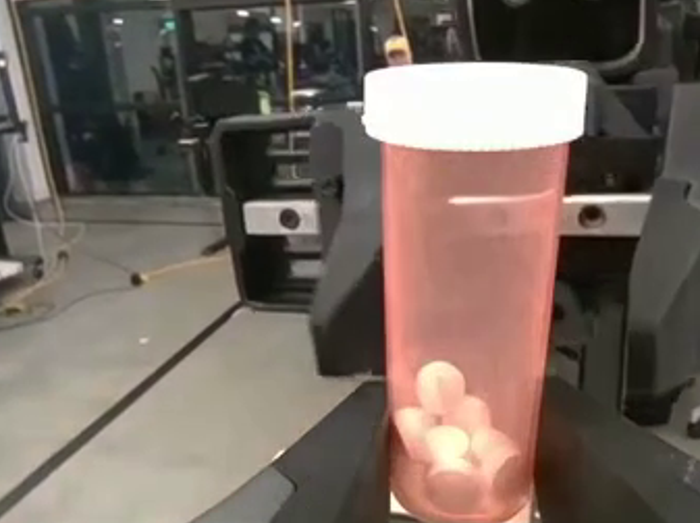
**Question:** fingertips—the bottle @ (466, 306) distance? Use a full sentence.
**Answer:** The Euclidean distance from the gripper fingertips to the bottle @ (466, 306) is 0.029 metres.

